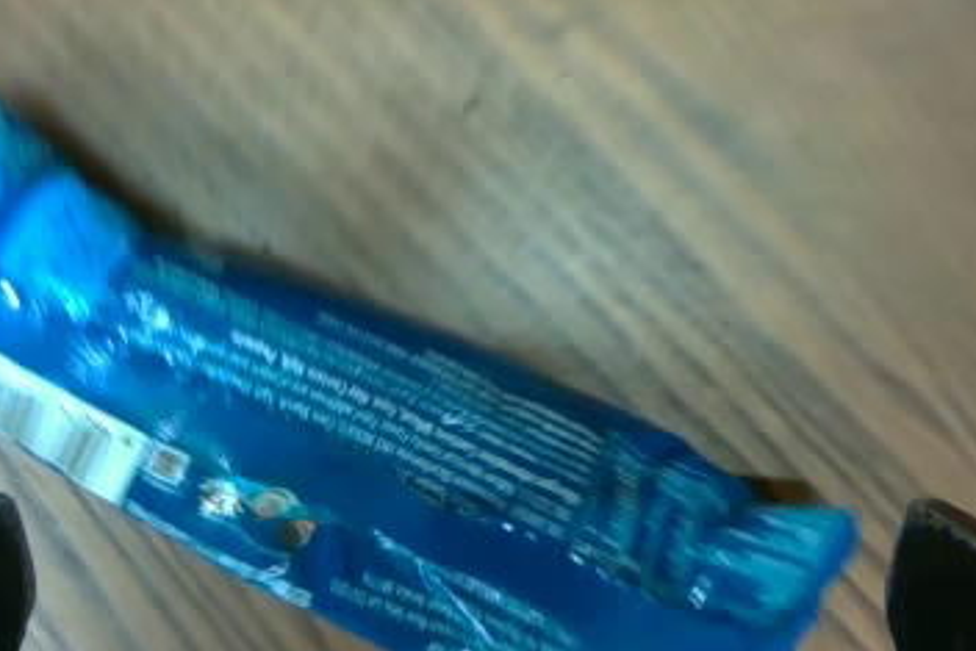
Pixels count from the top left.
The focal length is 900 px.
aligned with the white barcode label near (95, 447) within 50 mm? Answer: No
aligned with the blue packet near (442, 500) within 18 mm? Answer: No
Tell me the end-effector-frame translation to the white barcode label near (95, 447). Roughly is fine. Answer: It's 6 cm to the left, 3 cm down and 5 cm forward.
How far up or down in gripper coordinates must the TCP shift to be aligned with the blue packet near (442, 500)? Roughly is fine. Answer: The TCP, moving up or down in the end effector's frame to center on the blue packet near (442, 500), needs to go 4 cm down.
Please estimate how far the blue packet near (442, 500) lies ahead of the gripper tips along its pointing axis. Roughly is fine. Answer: Estimated 5 cm.
